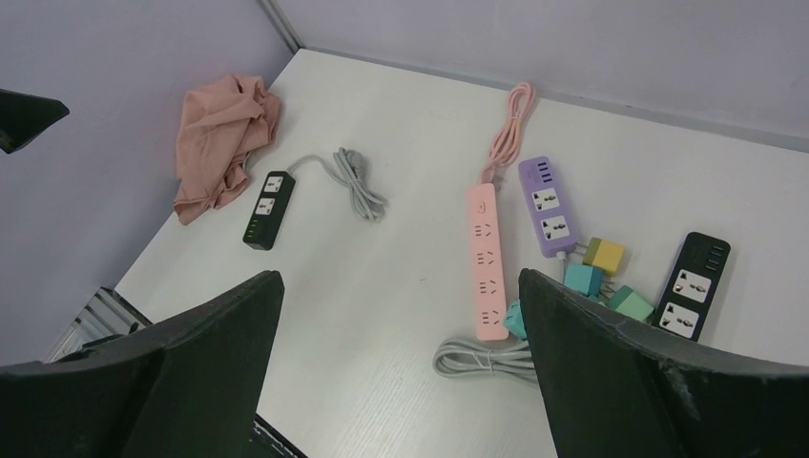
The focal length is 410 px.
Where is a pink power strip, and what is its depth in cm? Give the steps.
Pixel: (481, 204)
Edges: (481, 184), (492, 339)
Apparent size = sqrt((492 - 481)^2 + (339 - 184)^2) = 155 px
Real size: about 22.8 cm
Depth = focal length * real size / apparent size = 410 * 22.8 / 155 = 60.3 cm
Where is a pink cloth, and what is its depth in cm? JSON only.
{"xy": [231, 109], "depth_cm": 81.2}
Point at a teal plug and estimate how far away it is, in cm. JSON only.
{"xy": [512, 322], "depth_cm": 53.8}
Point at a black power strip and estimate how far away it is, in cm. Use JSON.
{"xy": [681, 312], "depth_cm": 48.8}
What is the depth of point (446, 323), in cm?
61.2
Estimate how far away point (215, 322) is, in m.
0.097
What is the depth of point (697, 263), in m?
0.512
